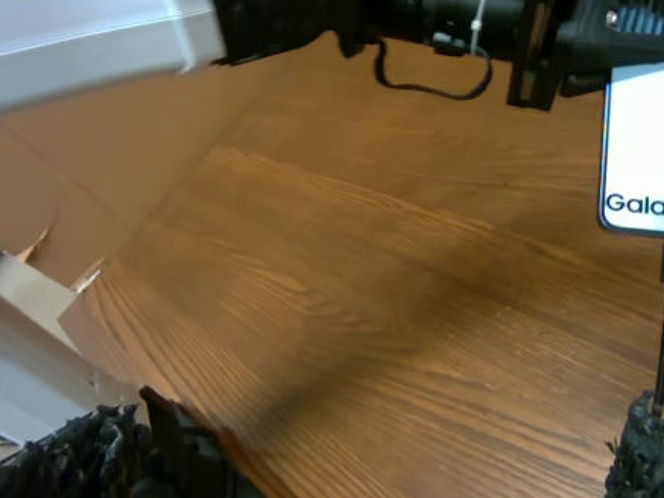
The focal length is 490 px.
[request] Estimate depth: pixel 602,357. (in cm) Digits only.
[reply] 40.4
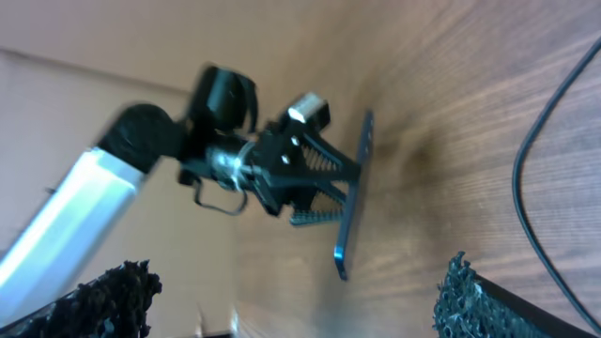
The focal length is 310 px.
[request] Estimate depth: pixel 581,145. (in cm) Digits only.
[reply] 23.9
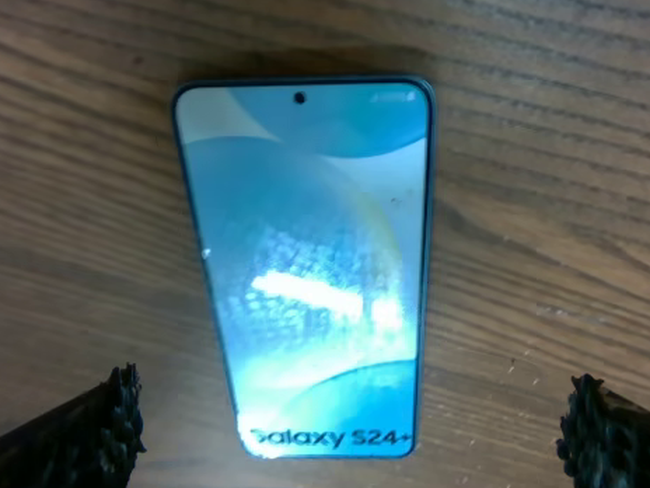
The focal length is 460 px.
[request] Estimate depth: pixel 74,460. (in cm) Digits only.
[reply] 7.9
